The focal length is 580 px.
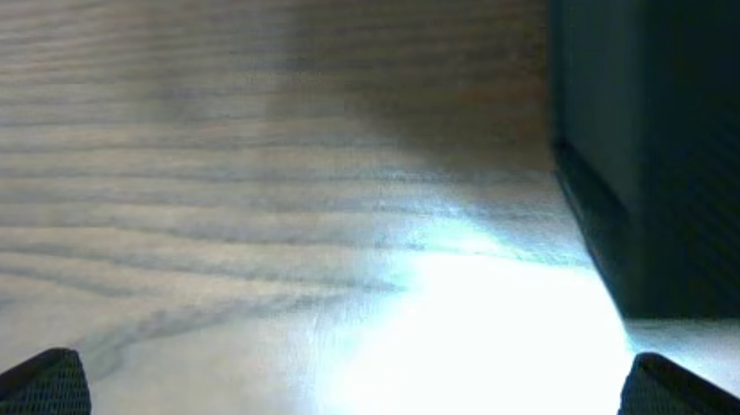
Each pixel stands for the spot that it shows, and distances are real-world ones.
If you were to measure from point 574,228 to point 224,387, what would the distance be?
10.2 centimetres

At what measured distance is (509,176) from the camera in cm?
13.2

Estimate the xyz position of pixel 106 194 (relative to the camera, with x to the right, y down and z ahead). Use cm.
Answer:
(-7.2, -0.4, 15.6)

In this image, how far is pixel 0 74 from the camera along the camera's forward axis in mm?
154

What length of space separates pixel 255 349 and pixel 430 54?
90 millimetres

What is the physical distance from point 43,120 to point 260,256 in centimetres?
7.2

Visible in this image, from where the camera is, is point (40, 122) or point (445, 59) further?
point (40, 122)

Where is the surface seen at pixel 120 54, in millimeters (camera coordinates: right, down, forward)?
(-64, -39, 145)

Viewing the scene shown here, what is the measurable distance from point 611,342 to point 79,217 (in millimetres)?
141

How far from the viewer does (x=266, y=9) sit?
0.13 m

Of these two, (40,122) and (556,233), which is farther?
(40,122)

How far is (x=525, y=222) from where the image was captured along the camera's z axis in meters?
0.13

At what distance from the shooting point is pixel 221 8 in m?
0.14

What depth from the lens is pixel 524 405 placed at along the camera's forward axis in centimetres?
14.5

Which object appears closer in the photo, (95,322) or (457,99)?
(457,99)

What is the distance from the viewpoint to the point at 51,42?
14.9 centimetres

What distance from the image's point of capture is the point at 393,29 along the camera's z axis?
0.425 feet

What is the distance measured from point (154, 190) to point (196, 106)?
2.6cm

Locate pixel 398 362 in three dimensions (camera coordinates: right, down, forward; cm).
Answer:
(0.7, 3.9, 15.0)

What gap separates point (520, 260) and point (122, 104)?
107 millimetres

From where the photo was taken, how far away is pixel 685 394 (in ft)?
0.26
